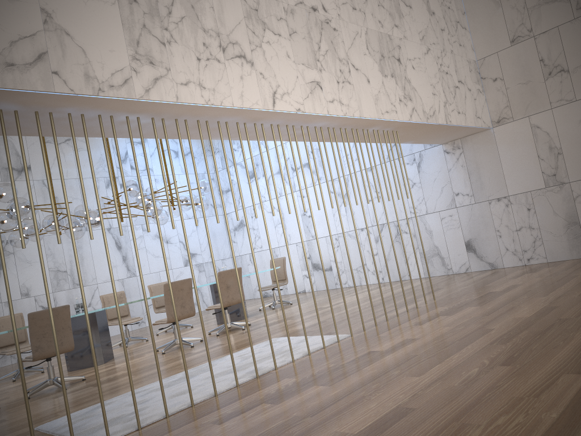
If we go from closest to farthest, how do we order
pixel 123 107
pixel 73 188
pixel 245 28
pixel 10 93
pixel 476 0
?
pixel 10 93
pixel 123 107
pixel 245 28
pixel 476 0
pixel 73 188

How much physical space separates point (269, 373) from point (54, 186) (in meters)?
8.65

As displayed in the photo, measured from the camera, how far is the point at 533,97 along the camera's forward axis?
848 cm

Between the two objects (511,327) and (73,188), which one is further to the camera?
(73,188)

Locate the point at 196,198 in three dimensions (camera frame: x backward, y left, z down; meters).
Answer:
(-8.95, 1.68, -0.34)

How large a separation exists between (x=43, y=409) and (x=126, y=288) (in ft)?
23.1

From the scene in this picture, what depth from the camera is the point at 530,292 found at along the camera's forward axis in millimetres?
6086

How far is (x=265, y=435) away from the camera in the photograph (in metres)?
3.10

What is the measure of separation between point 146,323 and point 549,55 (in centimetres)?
1017

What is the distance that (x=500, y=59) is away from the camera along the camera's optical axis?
8786 mm

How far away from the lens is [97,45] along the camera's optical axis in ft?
12.6

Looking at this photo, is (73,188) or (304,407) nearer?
(304,407)

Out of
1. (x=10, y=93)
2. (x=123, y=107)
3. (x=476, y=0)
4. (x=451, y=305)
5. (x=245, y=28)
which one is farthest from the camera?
(x=476, y=0)

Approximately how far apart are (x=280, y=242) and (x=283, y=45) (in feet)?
26.4

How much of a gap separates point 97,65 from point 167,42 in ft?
2.38

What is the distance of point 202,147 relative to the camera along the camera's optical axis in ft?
15.4

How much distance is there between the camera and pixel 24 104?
3.62m

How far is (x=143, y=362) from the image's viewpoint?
22.6ft

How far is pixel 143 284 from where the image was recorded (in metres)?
4.00

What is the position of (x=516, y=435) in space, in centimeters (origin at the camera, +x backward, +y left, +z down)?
(-240, -108, 104)

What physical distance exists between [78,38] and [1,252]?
1640 millimetres

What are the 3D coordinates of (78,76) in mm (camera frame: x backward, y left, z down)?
(-3664, 1547, -1031)

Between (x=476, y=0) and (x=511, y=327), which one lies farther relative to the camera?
(x=476, y=0)
